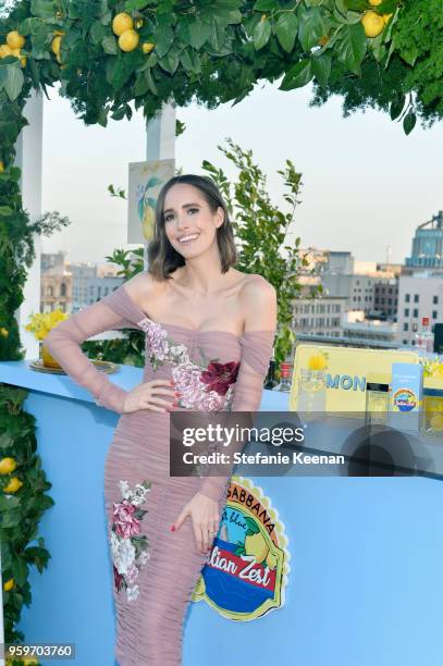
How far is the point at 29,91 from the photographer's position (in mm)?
2551

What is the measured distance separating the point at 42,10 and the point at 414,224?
2743 mm

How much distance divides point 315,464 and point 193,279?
0.51 m

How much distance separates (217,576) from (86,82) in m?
1.36

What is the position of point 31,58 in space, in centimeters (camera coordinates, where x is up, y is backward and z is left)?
(77, -222, 53)

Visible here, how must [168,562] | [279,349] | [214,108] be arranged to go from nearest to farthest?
[168,562] < [214,108] < [279,349]

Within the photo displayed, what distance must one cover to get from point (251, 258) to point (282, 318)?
10.3 inches

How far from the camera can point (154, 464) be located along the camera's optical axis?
1.73 meters

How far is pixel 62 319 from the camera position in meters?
2.46

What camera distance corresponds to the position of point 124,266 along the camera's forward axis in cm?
305

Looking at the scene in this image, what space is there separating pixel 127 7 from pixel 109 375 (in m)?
1.10

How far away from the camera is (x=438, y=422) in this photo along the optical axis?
5.49 feet

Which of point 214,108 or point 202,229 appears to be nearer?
point 202,229

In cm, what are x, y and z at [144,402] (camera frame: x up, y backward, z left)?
(-15, -175, 17)

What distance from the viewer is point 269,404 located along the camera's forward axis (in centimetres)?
200

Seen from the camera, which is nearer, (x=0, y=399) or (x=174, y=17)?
(x=174, y=17)

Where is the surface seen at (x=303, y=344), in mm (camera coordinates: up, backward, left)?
(-27, -1893, -194)

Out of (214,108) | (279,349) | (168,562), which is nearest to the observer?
(168,562)

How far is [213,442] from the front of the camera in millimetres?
1704

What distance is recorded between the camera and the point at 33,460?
2.66 meters

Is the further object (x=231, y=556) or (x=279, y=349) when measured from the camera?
(x=279, y=349)

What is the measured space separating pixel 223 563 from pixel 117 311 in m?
0.70

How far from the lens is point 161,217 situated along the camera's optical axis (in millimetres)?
1778
